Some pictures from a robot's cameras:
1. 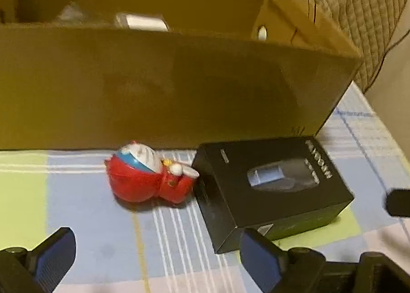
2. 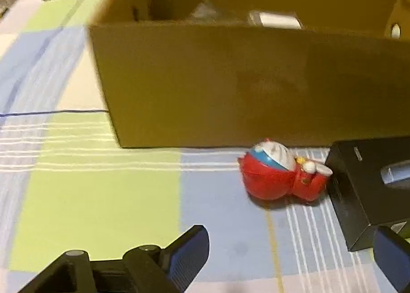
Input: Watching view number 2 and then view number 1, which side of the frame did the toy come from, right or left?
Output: right
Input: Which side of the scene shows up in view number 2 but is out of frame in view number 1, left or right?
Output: left
